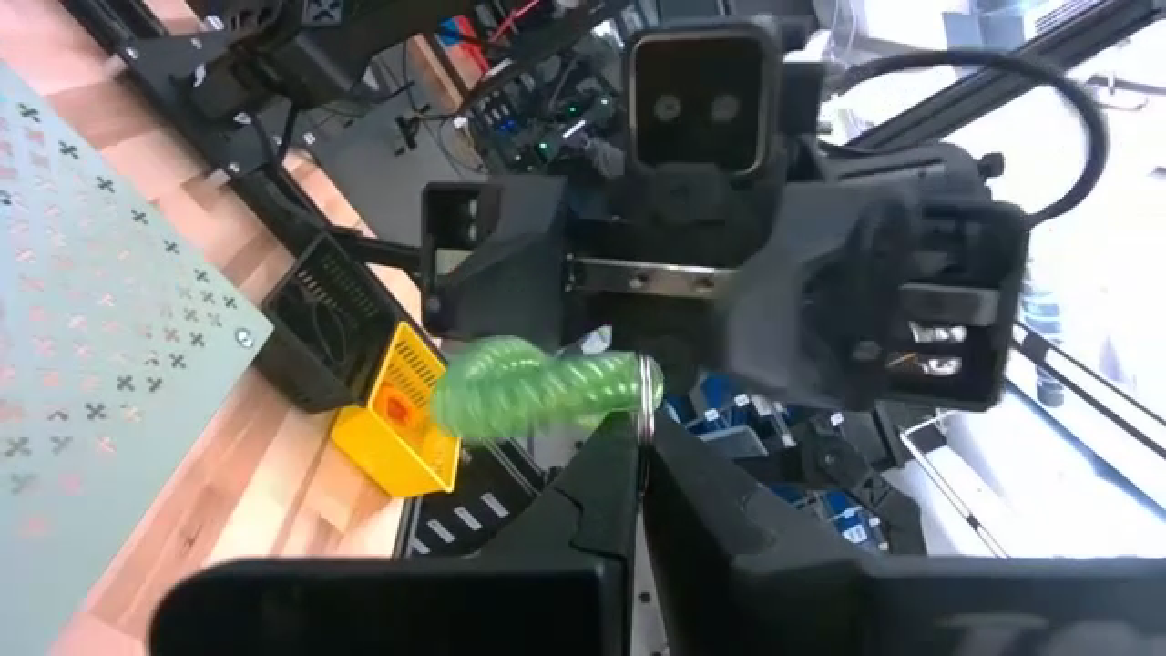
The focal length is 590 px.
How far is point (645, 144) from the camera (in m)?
0.20
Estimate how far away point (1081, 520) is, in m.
2.65
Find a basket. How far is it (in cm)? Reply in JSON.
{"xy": [330, 310], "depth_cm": 57.7}
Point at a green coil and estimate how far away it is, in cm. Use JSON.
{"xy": [512, 390], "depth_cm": 10.4}
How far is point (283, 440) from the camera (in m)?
0.45
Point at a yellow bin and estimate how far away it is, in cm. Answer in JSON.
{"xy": [398, 447], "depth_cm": 49.7}
